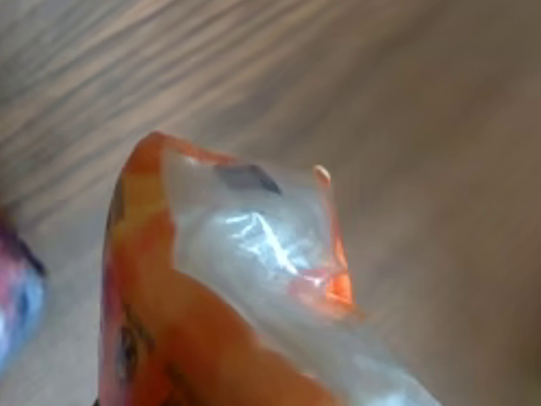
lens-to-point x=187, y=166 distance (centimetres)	8
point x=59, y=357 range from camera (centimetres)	28
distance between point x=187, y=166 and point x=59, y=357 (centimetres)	23
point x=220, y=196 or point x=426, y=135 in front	point x=220, y=196
